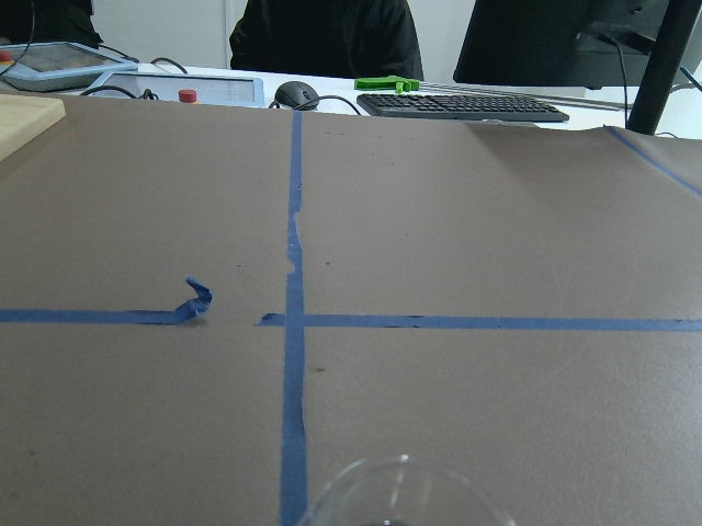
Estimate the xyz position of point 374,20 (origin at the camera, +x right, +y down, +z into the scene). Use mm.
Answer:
(63, -677, 1422)

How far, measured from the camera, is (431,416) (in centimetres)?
22.4

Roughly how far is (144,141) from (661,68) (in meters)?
0.663

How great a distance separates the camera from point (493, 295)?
1.021 ft

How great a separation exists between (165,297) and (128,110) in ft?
1.161

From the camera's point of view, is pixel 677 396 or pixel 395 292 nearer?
pixel 677 396

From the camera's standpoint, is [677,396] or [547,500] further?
[677,396]

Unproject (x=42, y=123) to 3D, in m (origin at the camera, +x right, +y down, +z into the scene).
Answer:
(-0.281, -0.125, 0.459)

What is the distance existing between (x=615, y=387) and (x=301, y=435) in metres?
0.158

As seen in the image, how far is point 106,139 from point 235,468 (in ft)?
1.249

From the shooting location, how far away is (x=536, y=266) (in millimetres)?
347

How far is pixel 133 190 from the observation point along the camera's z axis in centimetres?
38.6

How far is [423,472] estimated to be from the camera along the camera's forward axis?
0.653 ft

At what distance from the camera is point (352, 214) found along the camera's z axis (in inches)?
15.29

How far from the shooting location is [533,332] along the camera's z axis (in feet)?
0.931

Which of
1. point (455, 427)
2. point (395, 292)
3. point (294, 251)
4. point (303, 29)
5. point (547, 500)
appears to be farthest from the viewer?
point (303, 29)

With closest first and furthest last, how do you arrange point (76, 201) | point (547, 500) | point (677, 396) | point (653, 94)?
point (547, 500) < point (677, 396) < point (76, 201) < point (653, 94)

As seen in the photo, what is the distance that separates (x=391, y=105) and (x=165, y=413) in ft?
2.920

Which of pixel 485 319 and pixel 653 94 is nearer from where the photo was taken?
pixel 485 319

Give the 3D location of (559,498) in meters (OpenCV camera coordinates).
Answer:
(0.080, 0.092, 0.195)

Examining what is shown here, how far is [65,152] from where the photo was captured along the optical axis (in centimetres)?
43.3

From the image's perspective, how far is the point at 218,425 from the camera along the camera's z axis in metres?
0.209

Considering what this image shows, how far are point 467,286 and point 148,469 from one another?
0.205 metres
